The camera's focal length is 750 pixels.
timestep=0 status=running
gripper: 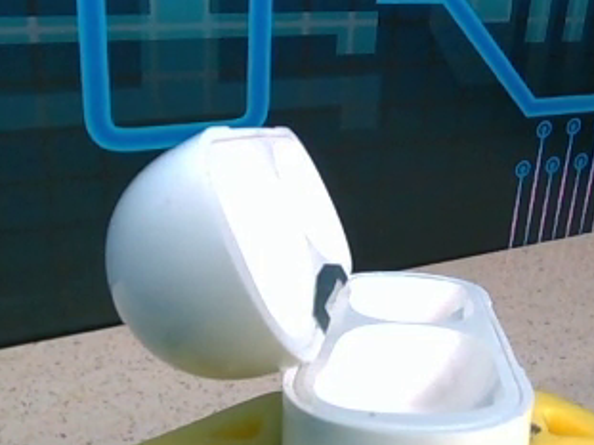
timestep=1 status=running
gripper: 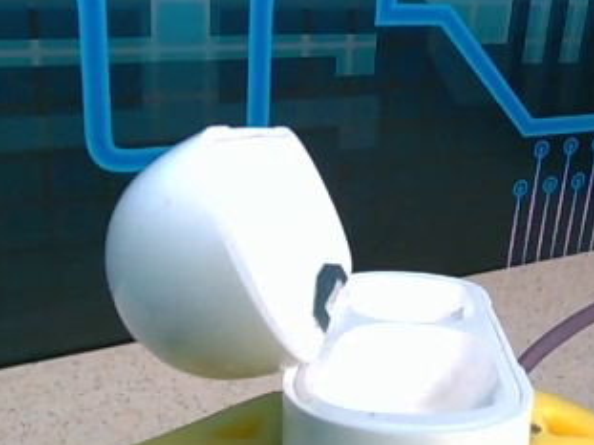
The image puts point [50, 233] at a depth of 55.3 cm.
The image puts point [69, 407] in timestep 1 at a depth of 53.9 cm.
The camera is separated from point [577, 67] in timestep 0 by 66.6 cm.
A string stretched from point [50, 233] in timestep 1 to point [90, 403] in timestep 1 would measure 12.2 cm.
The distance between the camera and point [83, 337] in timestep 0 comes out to 58.7 cm.
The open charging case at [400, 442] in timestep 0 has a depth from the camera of 5.3 cm.
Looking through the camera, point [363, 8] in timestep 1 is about 56.6 cm away.
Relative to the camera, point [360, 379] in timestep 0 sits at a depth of 6.5 cm.
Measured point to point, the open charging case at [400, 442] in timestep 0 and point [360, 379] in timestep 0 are 1.2 cm apart.
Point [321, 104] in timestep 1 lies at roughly 58.7 cm from the camera.
